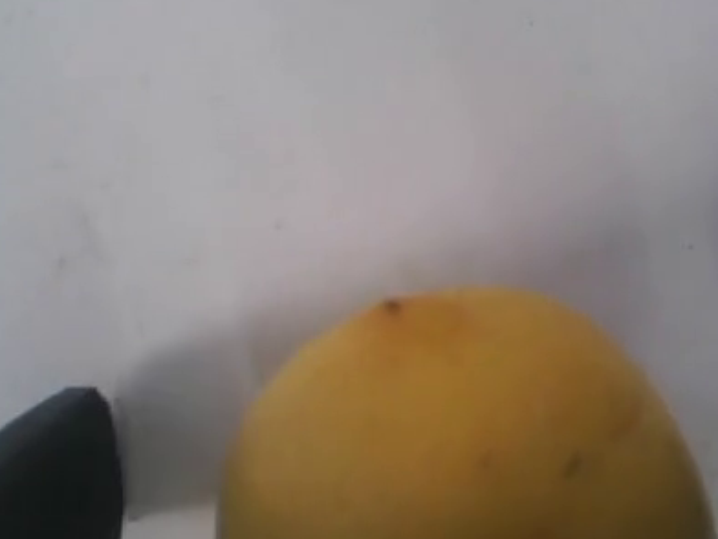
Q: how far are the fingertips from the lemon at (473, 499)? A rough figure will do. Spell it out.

Thirty-nine millimetres

